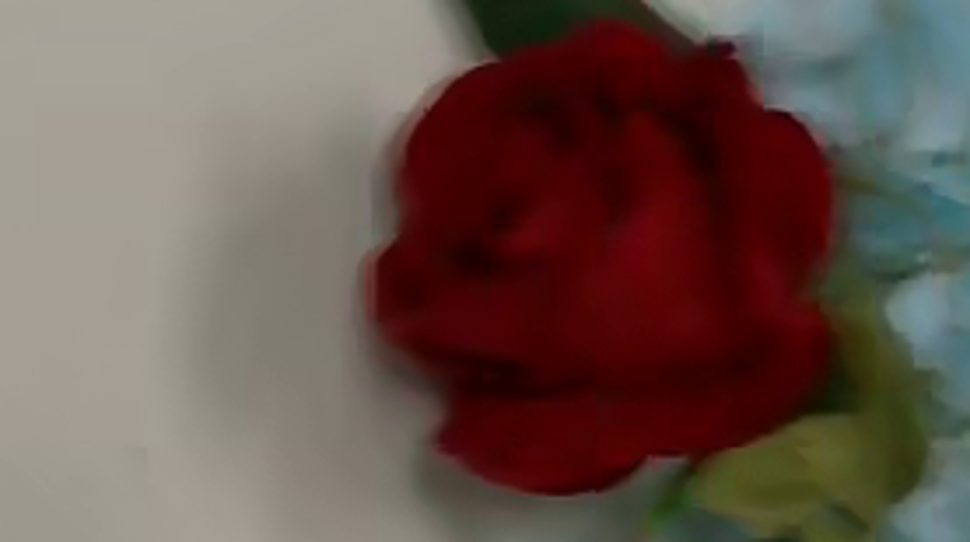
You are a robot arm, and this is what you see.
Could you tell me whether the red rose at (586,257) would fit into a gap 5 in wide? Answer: yes
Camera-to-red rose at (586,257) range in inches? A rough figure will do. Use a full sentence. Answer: Relative to the camera, the red rose at (586,257) sits at a depth of 8 in.
